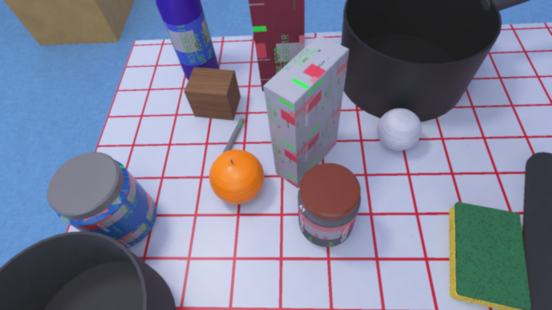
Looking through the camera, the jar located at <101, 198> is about 35cm away.
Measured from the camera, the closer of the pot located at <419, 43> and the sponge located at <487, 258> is the sponge.
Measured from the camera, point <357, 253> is 41cm away.
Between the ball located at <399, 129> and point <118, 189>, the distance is 34cm.
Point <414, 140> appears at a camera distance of 45cm.
